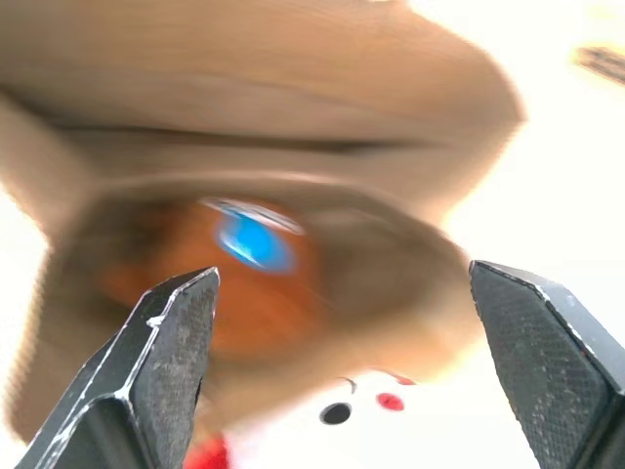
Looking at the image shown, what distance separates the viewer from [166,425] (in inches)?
2.71

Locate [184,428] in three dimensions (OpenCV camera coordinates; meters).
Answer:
(-0.025, 0.039, 0.076)

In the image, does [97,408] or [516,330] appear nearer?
[97,408]

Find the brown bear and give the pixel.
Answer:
(234, 293)

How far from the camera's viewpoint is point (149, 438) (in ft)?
0.209

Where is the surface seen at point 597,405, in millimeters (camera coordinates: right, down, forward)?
(46, 27, 60)

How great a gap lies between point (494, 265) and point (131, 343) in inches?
3.24

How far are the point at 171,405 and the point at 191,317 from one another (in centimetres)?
1.9

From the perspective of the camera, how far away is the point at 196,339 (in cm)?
8.7

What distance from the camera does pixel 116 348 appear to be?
0.067 m

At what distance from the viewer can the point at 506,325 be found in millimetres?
87

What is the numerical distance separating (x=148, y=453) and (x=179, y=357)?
17 mm

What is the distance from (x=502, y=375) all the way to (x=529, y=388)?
0.041 feet

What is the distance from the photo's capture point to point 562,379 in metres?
0.068

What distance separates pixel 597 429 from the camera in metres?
0.061

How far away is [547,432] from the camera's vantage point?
72 mm

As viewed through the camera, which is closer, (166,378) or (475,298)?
(166,378)
